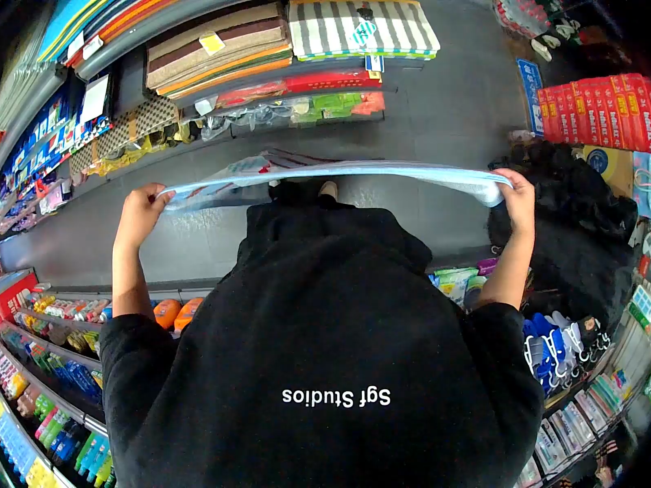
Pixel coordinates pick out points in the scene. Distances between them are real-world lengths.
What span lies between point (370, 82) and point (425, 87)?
0.696m

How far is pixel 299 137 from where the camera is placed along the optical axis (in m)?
1.137

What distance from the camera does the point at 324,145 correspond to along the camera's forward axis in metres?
1.219

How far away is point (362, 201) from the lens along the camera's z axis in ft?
4.236

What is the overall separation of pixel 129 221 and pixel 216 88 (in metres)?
0.543

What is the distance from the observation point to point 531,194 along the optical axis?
33.4 centimetres

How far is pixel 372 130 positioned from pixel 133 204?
3.711 feet

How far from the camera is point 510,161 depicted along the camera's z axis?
1.265 meters

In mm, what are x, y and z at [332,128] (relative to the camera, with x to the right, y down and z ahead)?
(42, -557, 1114)

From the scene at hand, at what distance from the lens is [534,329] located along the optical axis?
0.696 metres

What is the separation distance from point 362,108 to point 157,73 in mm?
824

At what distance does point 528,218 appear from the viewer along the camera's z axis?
1.103 ft

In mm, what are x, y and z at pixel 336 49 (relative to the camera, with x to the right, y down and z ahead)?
(34, -450, 450)

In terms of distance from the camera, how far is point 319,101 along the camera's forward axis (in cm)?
88.7

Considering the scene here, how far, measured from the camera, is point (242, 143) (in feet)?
3.679

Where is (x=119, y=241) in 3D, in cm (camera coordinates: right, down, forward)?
(-31.4, -0.6, 28.7)

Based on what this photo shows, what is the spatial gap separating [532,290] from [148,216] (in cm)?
186.9
